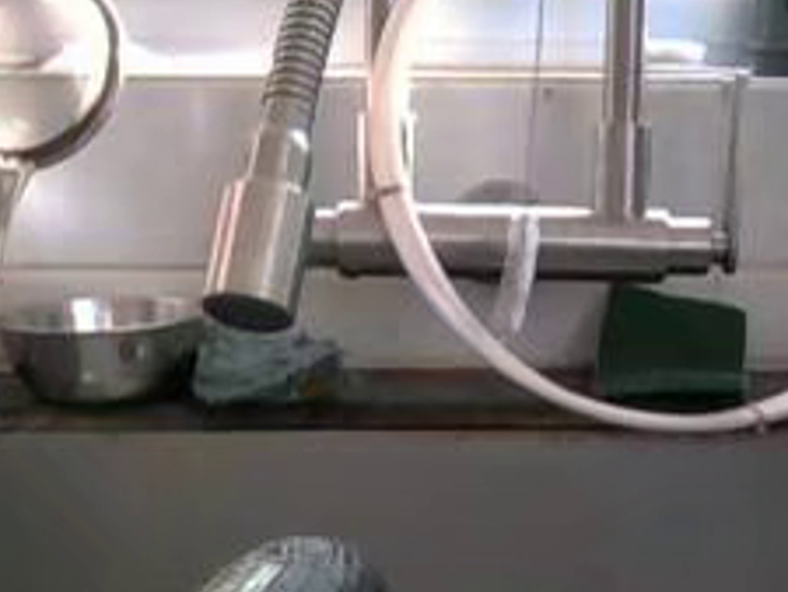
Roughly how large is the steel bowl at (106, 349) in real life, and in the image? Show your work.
Physical span ≈ 7.4 cm
Endpoints: (7, 357), (199, 343)
Span in the image = √((199 − 7)² + (357 − 343)²) = 193 px
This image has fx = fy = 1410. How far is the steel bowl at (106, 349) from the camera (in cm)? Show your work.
Depth = focal length × physical span / span in the image = 1410 × 7.4 / 193 = 54.1 cm
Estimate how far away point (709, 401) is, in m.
0.563
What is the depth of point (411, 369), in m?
0.595
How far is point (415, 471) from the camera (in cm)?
56.1
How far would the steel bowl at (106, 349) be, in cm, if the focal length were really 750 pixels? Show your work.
Depth = focal length × physical span / span in the image = 750 × 7.4 / 193 = 28.8 cm
